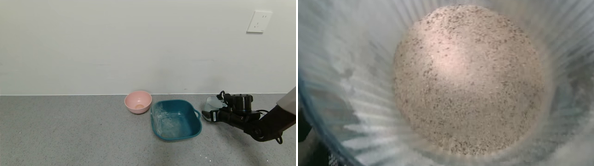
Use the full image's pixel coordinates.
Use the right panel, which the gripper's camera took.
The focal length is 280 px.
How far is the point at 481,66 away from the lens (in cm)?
14.3

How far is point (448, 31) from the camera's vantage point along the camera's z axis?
0.146 m

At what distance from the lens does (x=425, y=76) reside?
0.142 m

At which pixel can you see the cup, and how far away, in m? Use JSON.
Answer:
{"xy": [500, 63], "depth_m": 0.143}

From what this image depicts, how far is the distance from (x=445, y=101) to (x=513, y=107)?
0.034 m

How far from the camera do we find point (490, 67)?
0.143 m

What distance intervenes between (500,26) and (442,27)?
3.1 cm

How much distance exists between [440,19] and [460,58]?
24 mm

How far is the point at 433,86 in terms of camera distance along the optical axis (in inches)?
5.55

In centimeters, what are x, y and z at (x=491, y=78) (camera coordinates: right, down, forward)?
(2.3, -0.2, 14.2)

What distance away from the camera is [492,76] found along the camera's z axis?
0.142 m

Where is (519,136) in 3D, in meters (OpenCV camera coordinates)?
(0.036, 0.026, 0.135)

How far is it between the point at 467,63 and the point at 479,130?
35mm

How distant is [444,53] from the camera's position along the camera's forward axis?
0.472ft

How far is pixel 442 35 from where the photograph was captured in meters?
0.146
